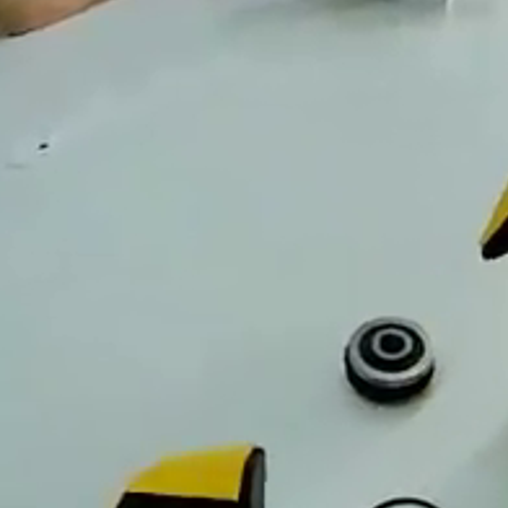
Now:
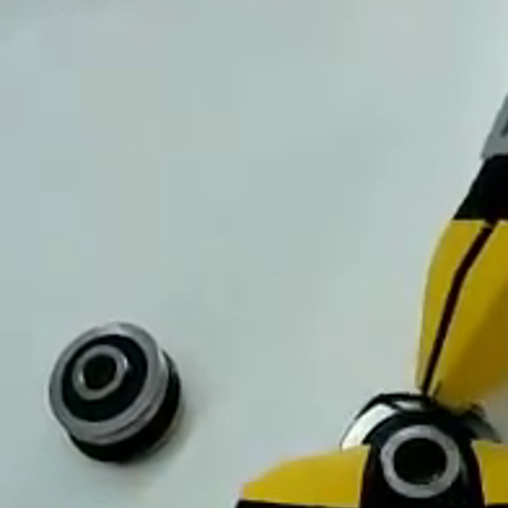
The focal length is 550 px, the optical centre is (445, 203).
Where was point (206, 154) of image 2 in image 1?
[427, 216]
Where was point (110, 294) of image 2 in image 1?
[368, 298]
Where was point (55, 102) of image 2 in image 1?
[278, 143]
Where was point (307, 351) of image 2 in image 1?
out of view
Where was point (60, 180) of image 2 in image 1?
[303, 209]
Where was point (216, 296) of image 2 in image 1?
[449, 312]
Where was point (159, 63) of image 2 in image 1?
[369, 133]
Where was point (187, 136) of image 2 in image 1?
[409, 199]
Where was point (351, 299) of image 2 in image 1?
out of view
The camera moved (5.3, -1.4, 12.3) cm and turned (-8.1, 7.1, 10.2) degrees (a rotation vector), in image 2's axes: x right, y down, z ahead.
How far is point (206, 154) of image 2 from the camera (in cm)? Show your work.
In image 1: (427, 216)
Lens distortion: too large to triangulate
Depth by eye ≈ 24.5 cm
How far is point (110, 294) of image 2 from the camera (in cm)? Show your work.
In image 1: (368, 298)
Lens distortion: too large to triangulate
Depth by eye ≈ 18.1 cm
